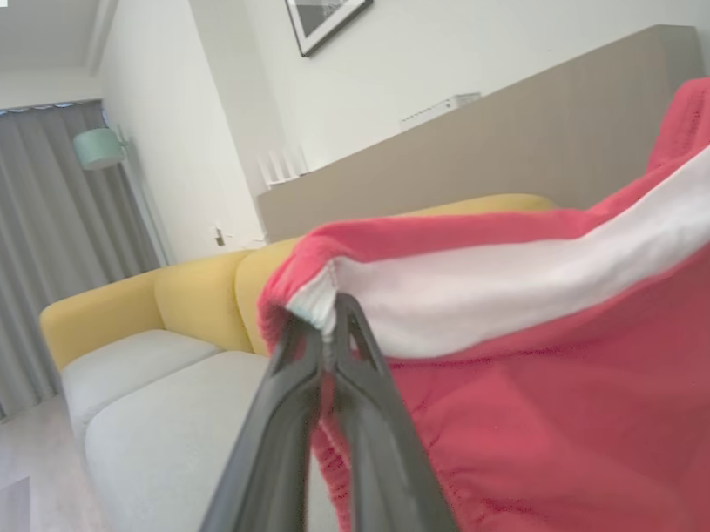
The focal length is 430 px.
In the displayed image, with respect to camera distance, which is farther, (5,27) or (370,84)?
(5,27)

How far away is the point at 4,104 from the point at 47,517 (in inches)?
108.14

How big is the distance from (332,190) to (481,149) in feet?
1.90

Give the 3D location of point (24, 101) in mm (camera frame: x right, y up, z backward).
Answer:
(-2301, 1155, -2772)

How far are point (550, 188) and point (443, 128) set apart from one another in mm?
294

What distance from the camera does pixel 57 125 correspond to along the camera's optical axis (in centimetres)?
295.4

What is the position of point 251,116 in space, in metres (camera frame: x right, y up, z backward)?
(-0.462, 0.666, -1.872)

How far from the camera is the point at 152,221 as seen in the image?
122.69 inches

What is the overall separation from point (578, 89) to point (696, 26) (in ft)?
0.99

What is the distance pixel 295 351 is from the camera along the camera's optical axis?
0.09 meters

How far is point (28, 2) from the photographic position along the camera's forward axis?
2195 mm

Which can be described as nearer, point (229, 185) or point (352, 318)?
point (352, 318)

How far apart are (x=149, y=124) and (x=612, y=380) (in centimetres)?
287.6

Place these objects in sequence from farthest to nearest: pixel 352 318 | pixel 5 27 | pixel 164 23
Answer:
pixel 5 27 → pixel 164 23 → pixel 352 318

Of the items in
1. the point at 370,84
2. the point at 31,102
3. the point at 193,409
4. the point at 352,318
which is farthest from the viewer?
the point at 31,102

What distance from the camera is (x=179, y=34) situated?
1.87 meters

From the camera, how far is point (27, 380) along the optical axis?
2726mm

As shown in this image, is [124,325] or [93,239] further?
[93,239]

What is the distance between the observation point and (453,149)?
1061 millimetres

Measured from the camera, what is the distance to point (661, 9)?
898 mm

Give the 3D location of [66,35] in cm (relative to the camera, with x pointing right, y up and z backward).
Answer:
(-186.5, 150.2, -259.8)

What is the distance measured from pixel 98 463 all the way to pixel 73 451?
3.571 feet

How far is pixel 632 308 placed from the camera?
13.9cm
